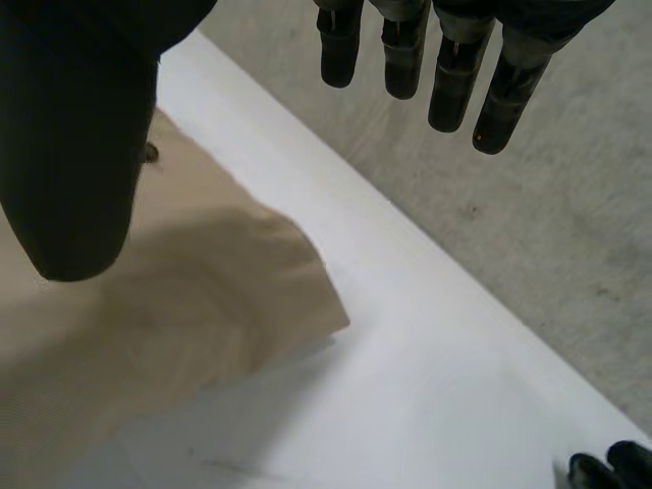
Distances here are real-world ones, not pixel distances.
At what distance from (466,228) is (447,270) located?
8.6 centimetres

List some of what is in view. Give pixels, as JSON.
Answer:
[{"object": "cloth", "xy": [205, 295]}]

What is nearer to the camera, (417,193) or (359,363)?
(359,363)

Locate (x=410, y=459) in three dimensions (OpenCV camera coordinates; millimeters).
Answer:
(54, 136, 248)

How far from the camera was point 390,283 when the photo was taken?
417 mm

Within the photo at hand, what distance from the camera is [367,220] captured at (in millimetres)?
518

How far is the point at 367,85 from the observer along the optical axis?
641 mm

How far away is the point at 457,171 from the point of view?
1.966 ft

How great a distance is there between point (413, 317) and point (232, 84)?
459mm

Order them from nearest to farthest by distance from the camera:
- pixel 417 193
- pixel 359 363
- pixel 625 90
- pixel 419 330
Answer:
pixel 359 363 < pixel 419 330 < pixel 625 90 < pixel 417 193

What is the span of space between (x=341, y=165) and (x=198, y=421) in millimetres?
510

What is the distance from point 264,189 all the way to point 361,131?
30.6 centimetres

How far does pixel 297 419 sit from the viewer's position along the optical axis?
22.2cm

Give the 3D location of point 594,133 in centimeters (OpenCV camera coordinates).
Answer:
(35.0, -13.8, 51.2)

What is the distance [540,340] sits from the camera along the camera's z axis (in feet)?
1.89

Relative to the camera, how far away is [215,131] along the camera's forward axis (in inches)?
17.53

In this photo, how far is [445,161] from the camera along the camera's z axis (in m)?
0.60

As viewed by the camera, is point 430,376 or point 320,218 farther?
point 320,218
